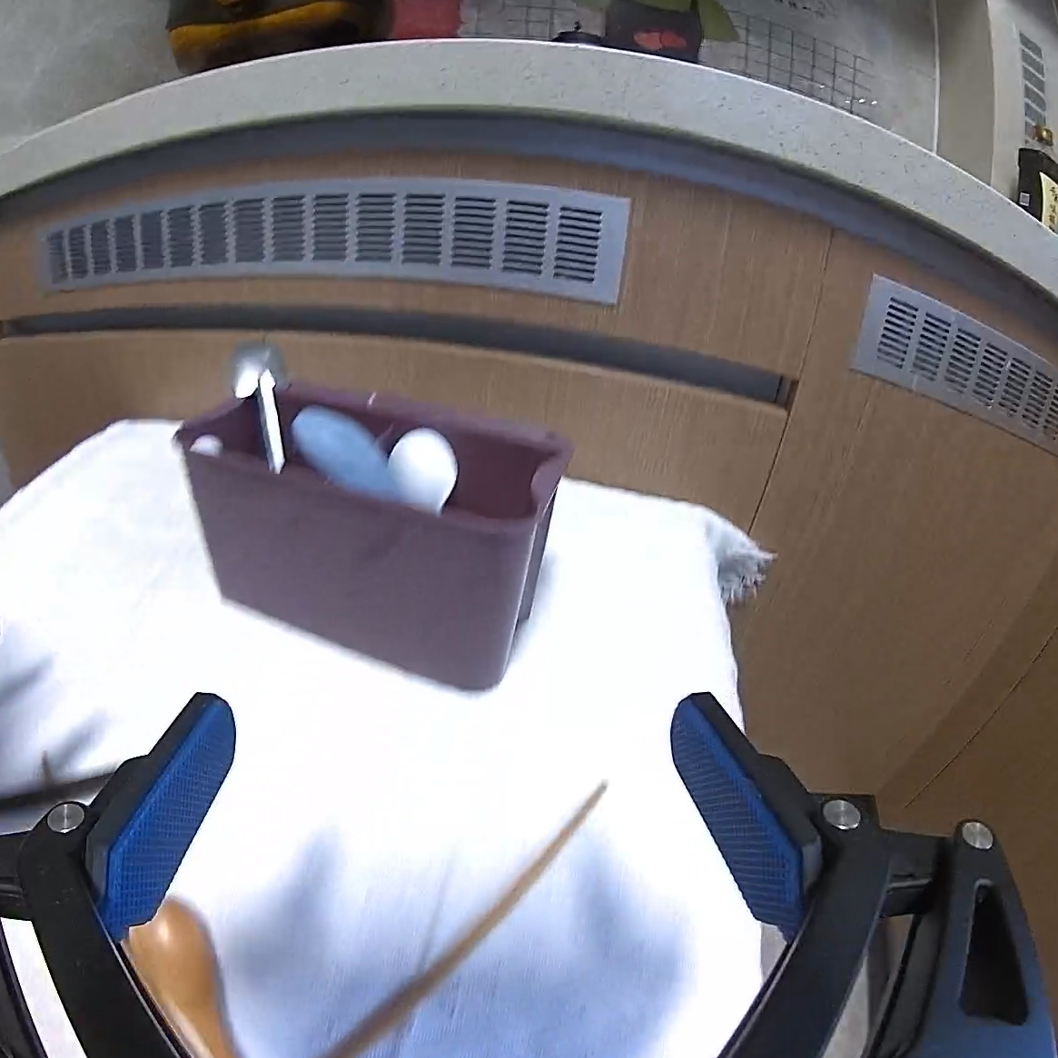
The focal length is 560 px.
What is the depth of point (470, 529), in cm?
21.0
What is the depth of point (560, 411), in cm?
42.1
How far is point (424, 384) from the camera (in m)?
0.436
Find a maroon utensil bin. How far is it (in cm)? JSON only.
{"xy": [422, 592], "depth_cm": 23.9}
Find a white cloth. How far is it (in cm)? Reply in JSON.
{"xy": [382, 801], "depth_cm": 21.8}
